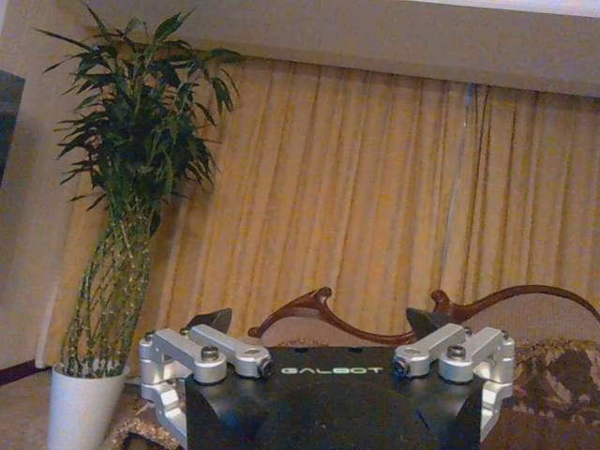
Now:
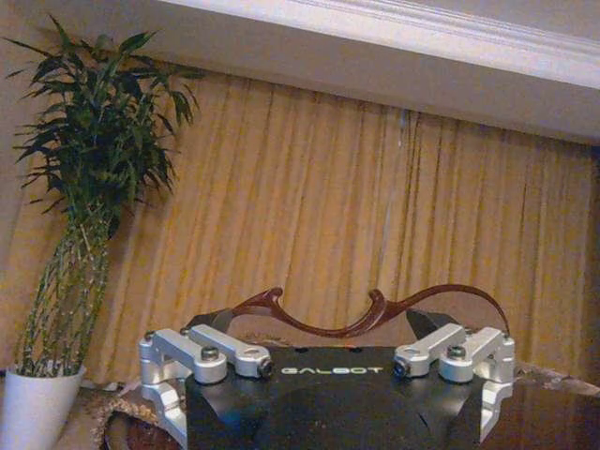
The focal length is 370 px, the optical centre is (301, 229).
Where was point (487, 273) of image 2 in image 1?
[576, 271]
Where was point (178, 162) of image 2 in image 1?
[221, 154]
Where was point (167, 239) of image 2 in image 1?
[212, 235]
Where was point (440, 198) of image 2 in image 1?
[515, 184]
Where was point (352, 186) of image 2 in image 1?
[410, 174]
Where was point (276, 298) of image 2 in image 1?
[324, 299]
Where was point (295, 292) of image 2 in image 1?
[347, 292]
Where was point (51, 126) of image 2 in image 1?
[88, 120]
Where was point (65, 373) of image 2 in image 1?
[108, 374]
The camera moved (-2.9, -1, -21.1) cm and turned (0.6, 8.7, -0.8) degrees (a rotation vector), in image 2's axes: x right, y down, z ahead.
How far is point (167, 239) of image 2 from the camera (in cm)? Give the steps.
Match in image 1: (212, 235)
Lens distortion: small
Corrected for the turn = (212, 235) rotated by (-0.6, -8.7, 0.8) degrees = (150, 238)
Shift in x = 150 - 167 = -17 px
Pixels from centre = 150 - 301 = -151 px
Depth = (focal length * move right - pixels from centre * move ahead) / shift = (370 * (-2.9) - (-151) * (-21.1)) / (-17) = (-1073 - 3186.1) / (-17) = -4259.1 / (-17) = 250.5 cm
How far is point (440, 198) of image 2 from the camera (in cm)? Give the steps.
Match in image 1: (515, 184)
Lens distortion: small
Corrected for the turn = (515, 184) rotated by (-0.6, -8.7, 0.8) degrees = (446, 193)
Shift in x = 446 - 440 = 6 px, too small to triangulate
Depth by eye ~ 273.9 cm
